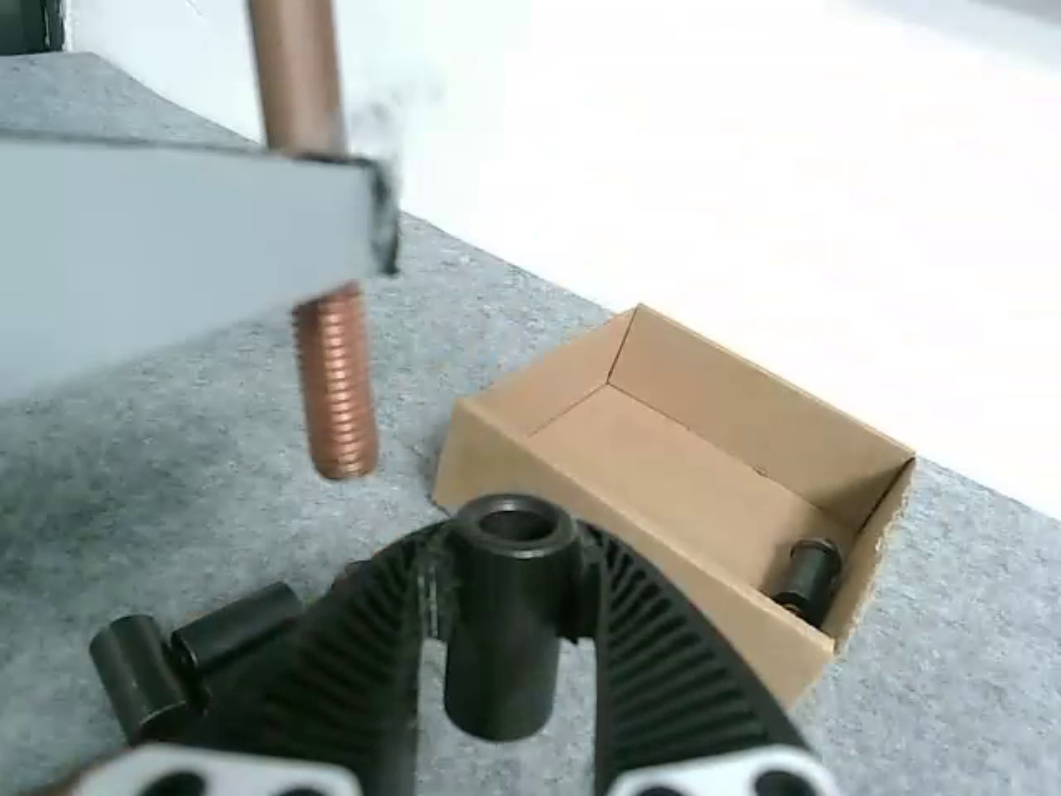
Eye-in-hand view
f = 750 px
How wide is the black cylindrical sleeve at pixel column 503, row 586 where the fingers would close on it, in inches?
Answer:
0.6
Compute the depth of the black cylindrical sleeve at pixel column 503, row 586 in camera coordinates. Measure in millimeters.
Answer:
108
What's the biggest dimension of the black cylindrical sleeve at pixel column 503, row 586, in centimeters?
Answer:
3.9
